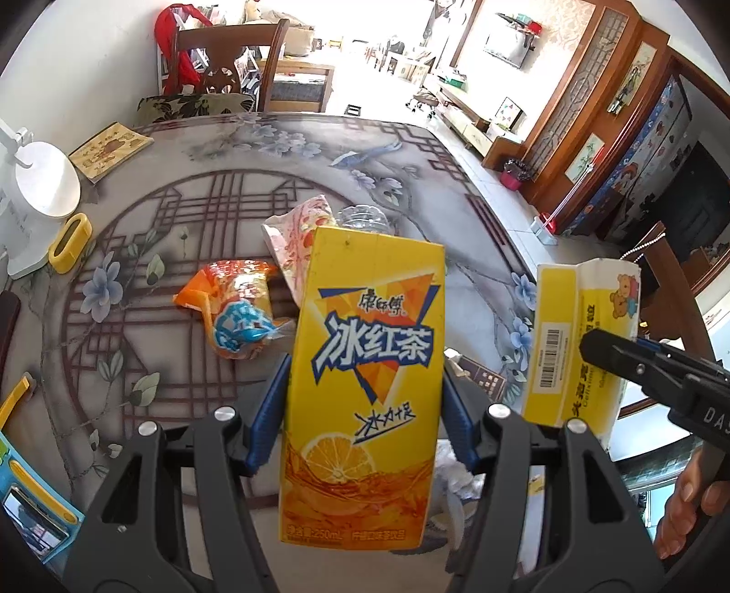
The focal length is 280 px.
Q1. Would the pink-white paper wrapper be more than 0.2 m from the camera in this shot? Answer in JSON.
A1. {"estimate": true}

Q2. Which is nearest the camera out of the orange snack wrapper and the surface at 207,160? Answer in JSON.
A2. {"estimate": "orange snack wrapper"}

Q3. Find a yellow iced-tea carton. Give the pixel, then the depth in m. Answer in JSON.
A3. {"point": [365, 378], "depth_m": 0.09}

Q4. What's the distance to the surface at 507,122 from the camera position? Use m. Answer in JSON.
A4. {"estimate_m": 2.30}

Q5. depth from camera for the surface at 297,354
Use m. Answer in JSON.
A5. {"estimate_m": 0.09}

